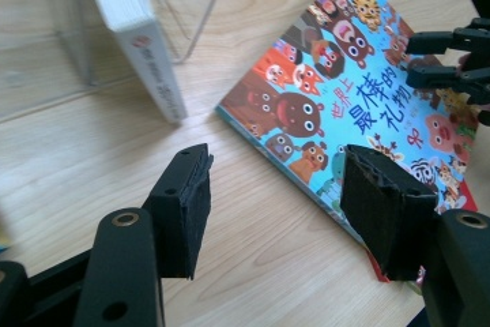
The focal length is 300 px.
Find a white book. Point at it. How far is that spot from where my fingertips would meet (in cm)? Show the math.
Where the fingertips would meet: pixel (274, 180), depth ≈ 11.2 cm
White book: pixel (132, 23), depth ≈ 10.0 cm
Ahead = object depth − fingertip depth = 10.0 − 11.2 = -1.2 cm
Right of the fingertips ≈ -5.0 cm
Down from the fingertips ≈ -5.4 cm
Distance = √(ahead² + right² + down²) = √((-1.2)² + (-5.0)² + (-5.4)²) = 7.5 cm
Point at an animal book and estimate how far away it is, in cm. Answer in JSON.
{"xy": [323, 97], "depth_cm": 27.2}
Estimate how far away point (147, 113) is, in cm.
22.4
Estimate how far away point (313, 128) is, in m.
0.26
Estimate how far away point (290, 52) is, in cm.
26.9
